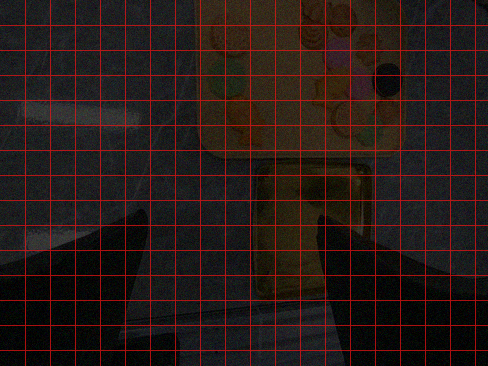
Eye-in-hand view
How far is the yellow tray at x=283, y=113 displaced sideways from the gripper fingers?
right 2.1in
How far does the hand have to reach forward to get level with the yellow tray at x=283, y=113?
about 8.9in
